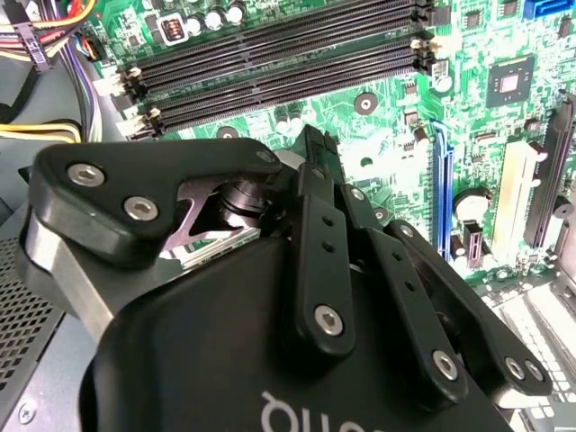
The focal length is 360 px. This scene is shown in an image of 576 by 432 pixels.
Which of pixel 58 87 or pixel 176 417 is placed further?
pixel 58 87

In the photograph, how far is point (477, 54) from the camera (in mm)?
170

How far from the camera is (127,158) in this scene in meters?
0.084

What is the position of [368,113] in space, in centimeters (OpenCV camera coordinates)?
(4.3, -5.3, 18.7)

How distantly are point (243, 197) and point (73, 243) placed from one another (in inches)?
2.17

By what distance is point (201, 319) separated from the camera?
0.064 m

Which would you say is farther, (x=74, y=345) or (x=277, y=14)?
(x=277, y=14)

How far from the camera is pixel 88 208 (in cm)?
6.8

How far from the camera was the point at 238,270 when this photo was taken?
7.8 cm

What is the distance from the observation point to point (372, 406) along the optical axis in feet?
0.214

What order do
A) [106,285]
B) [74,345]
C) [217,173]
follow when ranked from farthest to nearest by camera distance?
[74,345]
[217,173]
[106,285]

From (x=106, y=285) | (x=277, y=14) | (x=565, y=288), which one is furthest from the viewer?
(x=565, y=288)

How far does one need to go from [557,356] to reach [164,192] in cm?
25.7

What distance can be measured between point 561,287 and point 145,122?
29.8 centimetres

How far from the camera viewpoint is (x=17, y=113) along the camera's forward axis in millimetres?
193

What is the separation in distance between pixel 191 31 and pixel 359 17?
73 millimetres

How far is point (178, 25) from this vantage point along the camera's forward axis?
6.08 inches

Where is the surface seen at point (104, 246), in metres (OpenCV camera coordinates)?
(-0.036, 0.006, 0.070)

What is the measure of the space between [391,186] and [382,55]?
0.260 ft

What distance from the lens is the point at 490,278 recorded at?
0.269m

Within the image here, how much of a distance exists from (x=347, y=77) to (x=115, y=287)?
14.4 centimetres

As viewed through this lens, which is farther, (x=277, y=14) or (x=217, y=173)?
(x=277, y=14)

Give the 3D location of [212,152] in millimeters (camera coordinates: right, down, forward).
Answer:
(-22, -18, 106)
